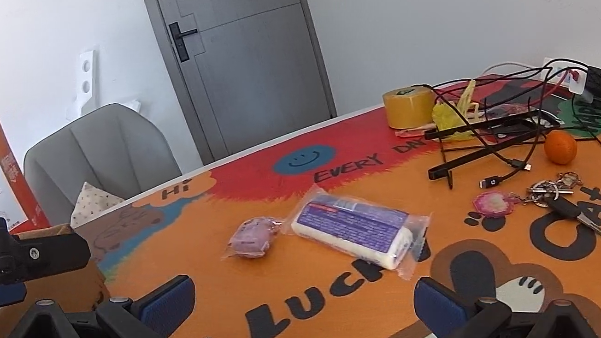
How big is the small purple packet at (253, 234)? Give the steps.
True span ≈ 4.7 cm
Edge pixels: (241, 257), (264, 216)
Apparent span = √((264 − 241)² + (257 − 216)²) = 47 px
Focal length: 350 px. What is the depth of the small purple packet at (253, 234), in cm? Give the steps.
Depth = focal length × true span / apparent span = 350 × 4.7 / 47 = 35.0 cm
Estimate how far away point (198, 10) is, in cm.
166.1
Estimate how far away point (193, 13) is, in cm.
166.1
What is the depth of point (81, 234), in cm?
51.4
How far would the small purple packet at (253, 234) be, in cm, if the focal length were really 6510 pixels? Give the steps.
Depth = focal length × true span / apparent span = 6510 × 4.7 / 47 = 651.0 cm
